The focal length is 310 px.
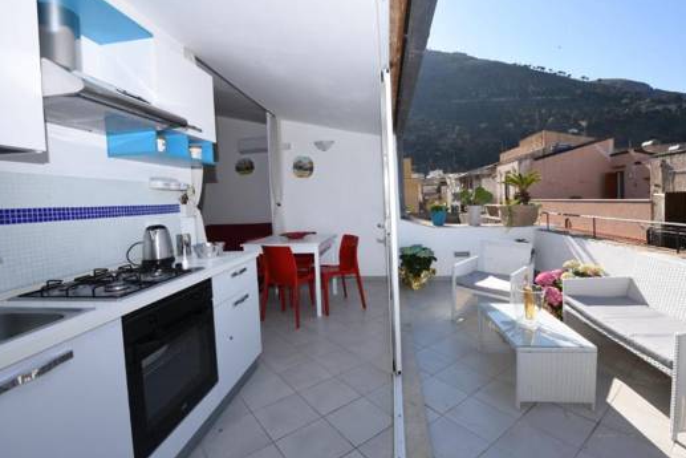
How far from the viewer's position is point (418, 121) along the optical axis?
16.3 meters

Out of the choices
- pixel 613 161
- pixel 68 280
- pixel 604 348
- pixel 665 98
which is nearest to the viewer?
pixel 68 280

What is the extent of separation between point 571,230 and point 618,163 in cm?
1224

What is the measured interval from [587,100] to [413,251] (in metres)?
21.5

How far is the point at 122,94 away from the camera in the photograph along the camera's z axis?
132 cm

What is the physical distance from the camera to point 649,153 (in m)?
10.7

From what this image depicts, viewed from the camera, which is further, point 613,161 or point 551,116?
point 551,116

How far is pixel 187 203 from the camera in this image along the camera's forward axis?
250cm

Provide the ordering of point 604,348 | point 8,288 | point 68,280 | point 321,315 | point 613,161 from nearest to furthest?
point 8,288
point 68,280
point 604,348
point 321,315
point 613,161

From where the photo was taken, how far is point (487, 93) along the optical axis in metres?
18.9

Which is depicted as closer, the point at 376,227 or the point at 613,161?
the point at 376,227

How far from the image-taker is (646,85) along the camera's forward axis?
21933 millimetres

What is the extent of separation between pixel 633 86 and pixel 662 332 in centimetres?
2859

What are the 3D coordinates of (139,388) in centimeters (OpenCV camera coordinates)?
(-76, 59, 121)

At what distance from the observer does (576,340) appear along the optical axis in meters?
1.82

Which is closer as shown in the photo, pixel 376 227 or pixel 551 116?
pixel 376 227

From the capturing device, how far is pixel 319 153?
472cm

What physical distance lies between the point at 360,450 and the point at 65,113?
6.80 ft

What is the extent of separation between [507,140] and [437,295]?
17.7 m

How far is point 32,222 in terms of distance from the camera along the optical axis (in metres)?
1.38

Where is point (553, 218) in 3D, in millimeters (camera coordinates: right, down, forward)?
(4538, -239, 6716)

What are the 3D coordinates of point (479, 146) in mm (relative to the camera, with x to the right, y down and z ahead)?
(7746, -4684, 17532)

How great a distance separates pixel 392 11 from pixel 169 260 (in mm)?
1890
